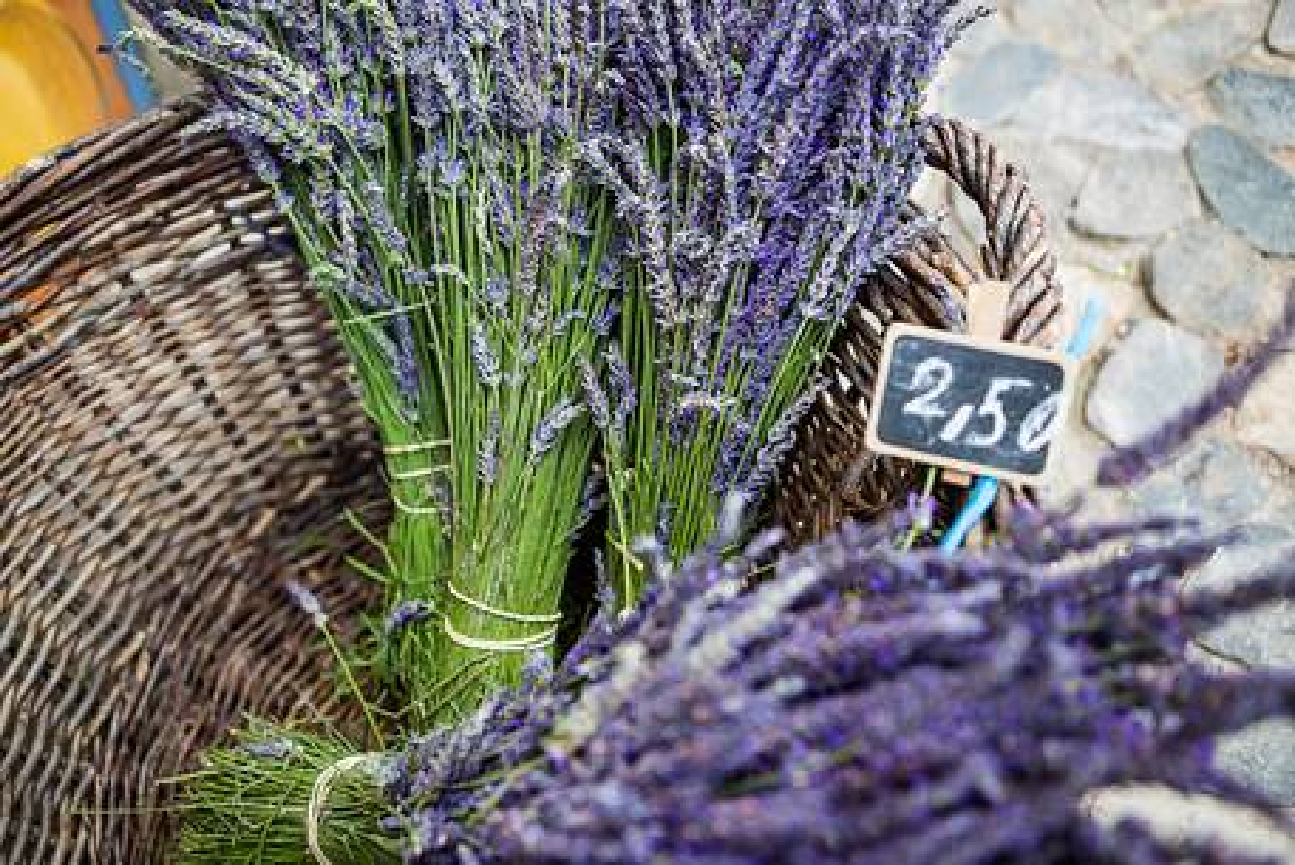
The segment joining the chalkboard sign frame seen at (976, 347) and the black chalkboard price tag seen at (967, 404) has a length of 2.1 cm.
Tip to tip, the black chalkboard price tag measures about 7.0 cm.
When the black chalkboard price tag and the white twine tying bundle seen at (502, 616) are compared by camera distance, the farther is the white twine tying bundle.
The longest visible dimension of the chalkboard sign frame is 7.4 cm.
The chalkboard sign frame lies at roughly 70.1 cm from the camera.
